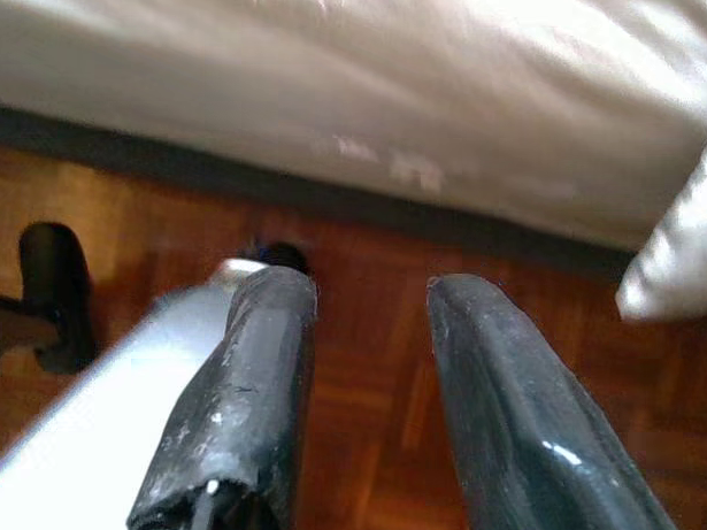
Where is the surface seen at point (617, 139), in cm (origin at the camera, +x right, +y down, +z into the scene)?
(12.7, -6.0, 22.0)

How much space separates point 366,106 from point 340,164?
0.254ft

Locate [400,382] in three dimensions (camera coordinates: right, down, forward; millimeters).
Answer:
(69, 175, 686)

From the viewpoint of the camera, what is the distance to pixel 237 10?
20.2 centimetres

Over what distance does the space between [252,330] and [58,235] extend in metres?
0.678

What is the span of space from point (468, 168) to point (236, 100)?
0.140 m

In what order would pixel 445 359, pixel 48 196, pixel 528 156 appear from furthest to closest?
1. pixel 48 196
2. pixel 528 156
3. pixel 445 359

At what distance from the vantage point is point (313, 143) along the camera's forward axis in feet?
0.920

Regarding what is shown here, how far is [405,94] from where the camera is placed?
0.721ft

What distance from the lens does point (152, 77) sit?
234 mm

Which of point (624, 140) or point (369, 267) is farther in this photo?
point (369, 267)

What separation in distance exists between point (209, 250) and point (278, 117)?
1.389 feet

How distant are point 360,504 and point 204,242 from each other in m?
0.463

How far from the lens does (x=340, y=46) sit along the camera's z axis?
20.8 centimetres

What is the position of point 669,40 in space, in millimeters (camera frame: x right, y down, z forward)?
(135, -96, 195)

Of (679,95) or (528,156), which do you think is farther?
(528,156)

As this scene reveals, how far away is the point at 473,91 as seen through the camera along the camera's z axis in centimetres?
21.5

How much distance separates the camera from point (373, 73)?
0.705 ft

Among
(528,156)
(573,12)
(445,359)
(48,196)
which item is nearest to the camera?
(445,359)

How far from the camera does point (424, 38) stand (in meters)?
0.201

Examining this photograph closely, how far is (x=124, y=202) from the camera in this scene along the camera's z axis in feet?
2.063

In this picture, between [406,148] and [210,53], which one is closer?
[210,53]

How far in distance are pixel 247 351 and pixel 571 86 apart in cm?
20.6
